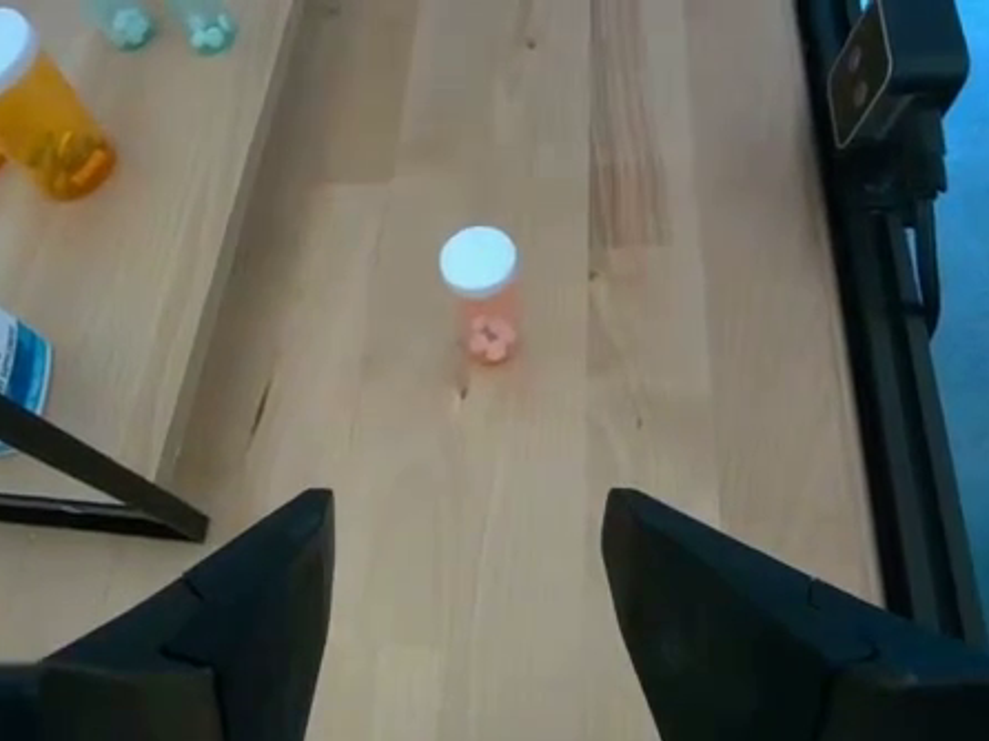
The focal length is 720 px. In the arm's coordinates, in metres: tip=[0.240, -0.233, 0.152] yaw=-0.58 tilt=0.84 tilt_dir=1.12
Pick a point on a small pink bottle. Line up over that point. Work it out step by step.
Small pink bottle: pixel (477, 289)
Spot straight below the gripper: (494, 675)
Gap right in the image ~ 0.002 m
Gap up in the image ~ 0.115 m
Image right, in the arm's axes = (cos(yaw), sin(yaw)) = (cos(-0.58), sin(-0.58)) = (0.836, -0.548)
Image up, in the arm's axes = (-sin(yaw), cos(yaw)) = (0.548, 0.836)
Move = gap right * image right + gap up * image up = 0.002 * (0.836, -0.548) + 0.115 * (0.548, 0.836) = (0.065, 0.095) m
New position = tip + move = (0.240, -0.233) + (0.065, 0.095) = (0.305, -0.138) m
Distance to move = sqrt(0.065**2 + 0.095**2) = 0.115 m
Already lined up (within 0.02 m)? 0.115 >= 0.02, so no
